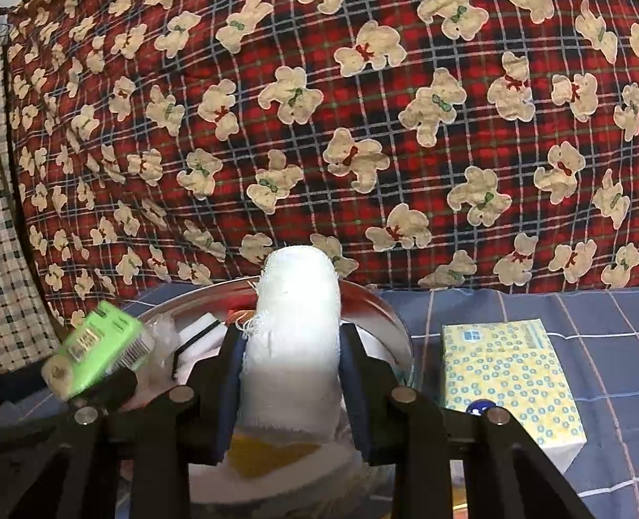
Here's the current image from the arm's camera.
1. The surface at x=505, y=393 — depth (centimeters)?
16 cm or so.
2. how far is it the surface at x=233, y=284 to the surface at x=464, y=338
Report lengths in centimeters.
My estimate is 25 cm.
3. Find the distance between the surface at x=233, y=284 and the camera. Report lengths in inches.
About 14 in from the camera.
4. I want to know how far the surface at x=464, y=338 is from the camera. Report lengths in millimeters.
Roughly 226 mm.
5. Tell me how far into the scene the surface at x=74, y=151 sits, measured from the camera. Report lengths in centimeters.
I'd say 48 cm.
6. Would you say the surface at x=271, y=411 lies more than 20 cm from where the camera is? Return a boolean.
false
